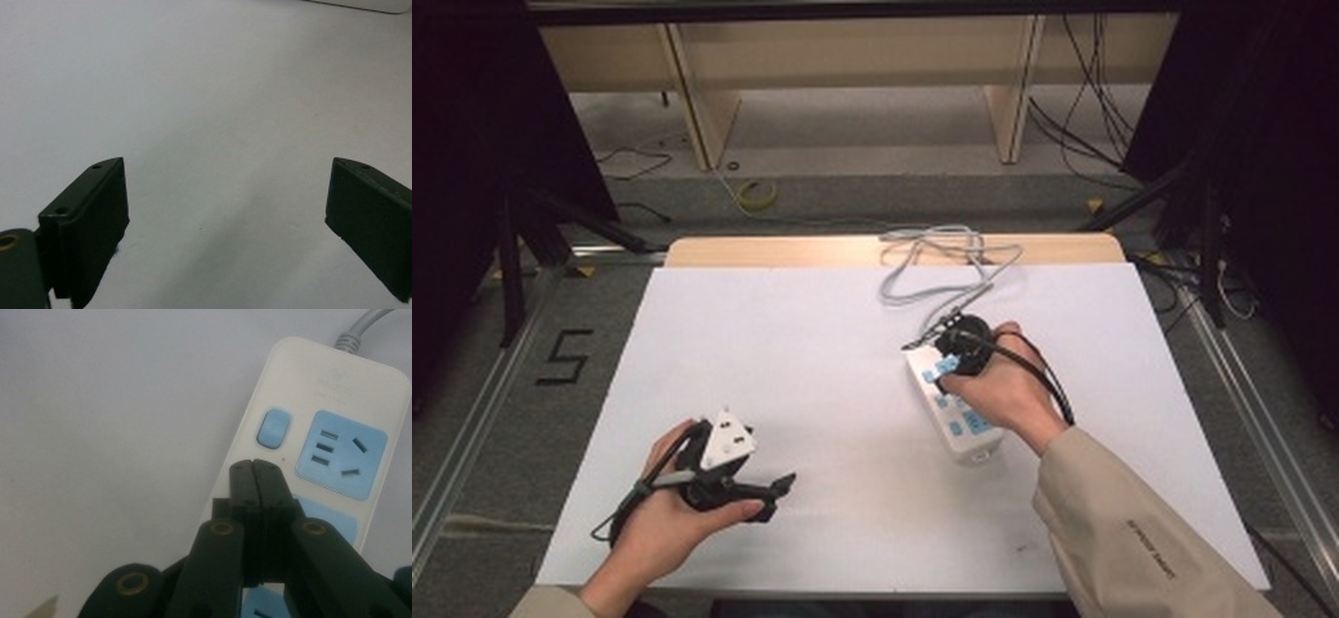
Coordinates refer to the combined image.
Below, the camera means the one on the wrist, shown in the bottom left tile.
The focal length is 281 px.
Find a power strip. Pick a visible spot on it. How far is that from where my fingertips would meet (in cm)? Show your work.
Where the fingertips would meet: at (249, 479), depth ≈ 11.2 cm
Power strip: at (314, 386), depth ≈ 13.6 cm
Forward = object depth − fingertip depth = 13.6 − 11.2 = 2.4 cm
Right of the fingertips ≈ 3.4 cm
Down from the fingertips ≈ -4.4 cm
Straight-line distance = √(forward² + right² + down²) = √(2.4² + 3.4² + (-4.4)²) = 6.1 cm
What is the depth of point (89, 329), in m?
0.183
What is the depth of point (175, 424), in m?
0.168
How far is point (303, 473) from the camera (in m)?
0.128
